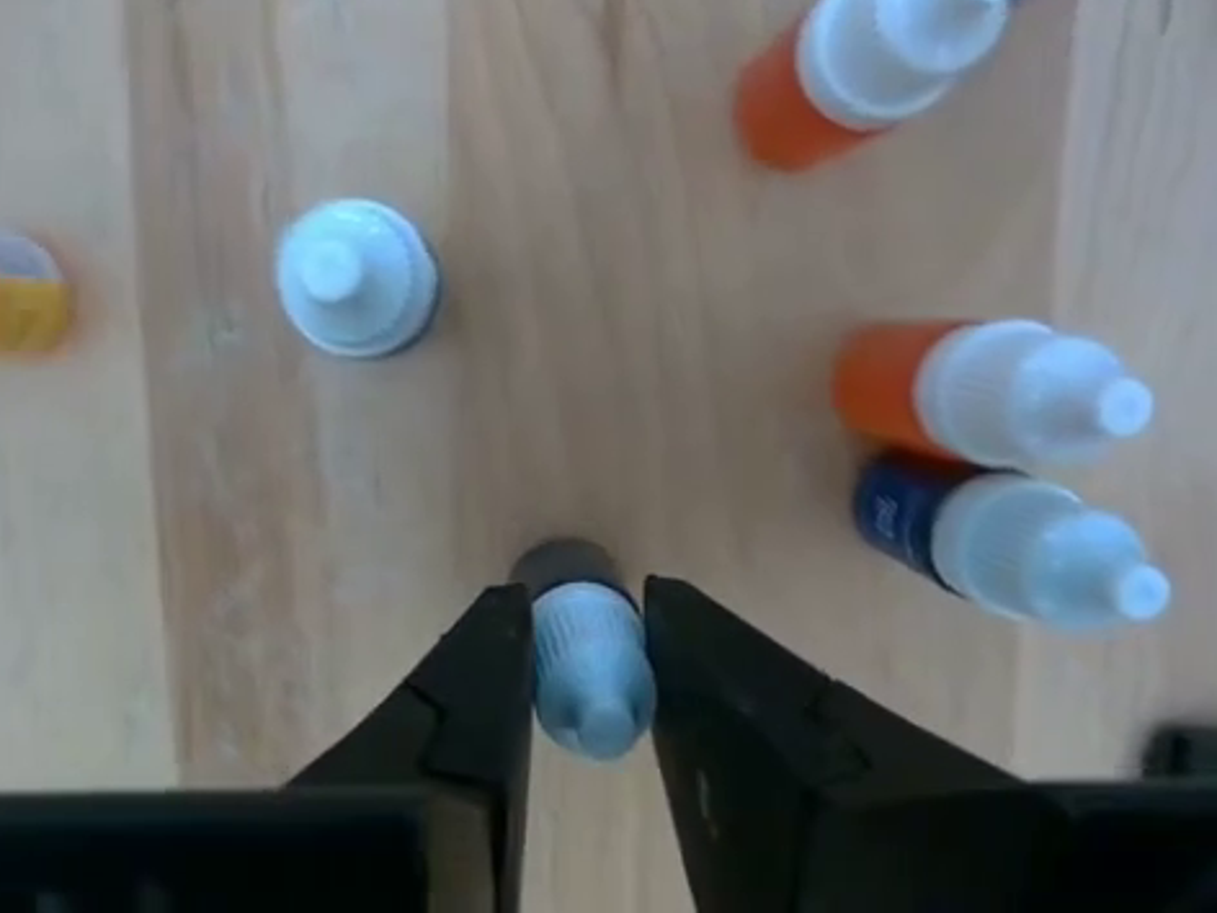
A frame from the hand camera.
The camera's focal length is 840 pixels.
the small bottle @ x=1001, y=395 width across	1.6 centimeters
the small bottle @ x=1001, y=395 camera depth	8.8 centimeters
